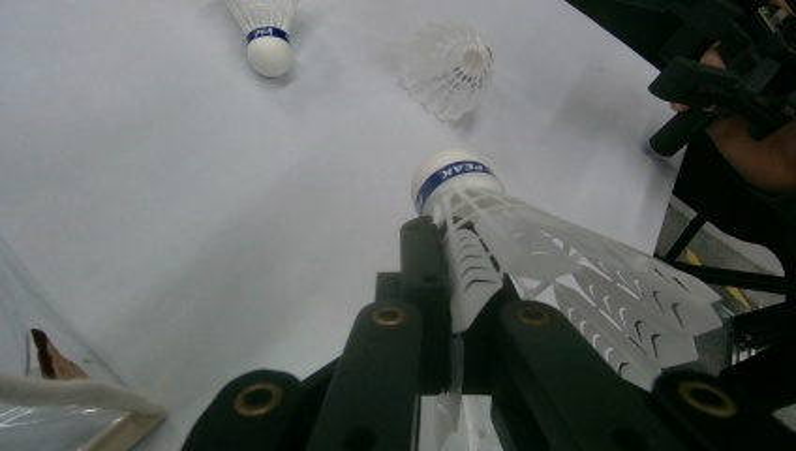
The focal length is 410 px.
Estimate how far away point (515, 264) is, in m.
0.092
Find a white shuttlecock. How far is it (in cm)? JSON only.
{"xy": [457, 64], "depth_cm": 32.1}
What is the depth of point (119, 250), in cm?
17.7
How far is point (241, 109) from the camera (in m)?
0.235
